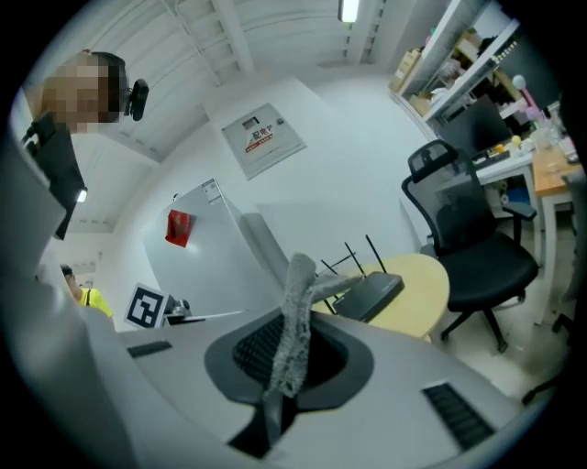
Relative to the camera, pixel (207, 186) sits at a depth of 58.9cm.
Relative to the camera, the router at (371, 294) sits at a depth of 44.0cm.
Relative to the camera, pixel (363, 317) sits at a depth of 36.9cm.
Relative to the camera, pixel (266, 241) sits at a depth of 111.2cm.
